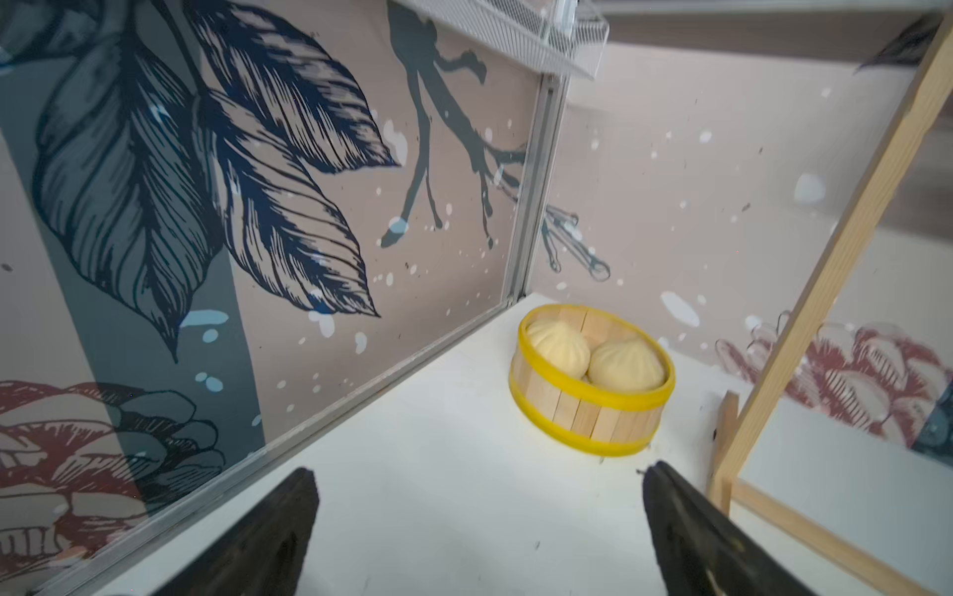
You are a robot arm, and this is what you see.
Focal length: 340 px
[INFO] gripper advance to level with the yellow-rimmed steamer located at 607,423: 15.5 cm
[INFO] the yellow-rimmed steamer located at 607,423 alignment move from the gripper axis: right: 11.9 cm, then down: 14.6 cm
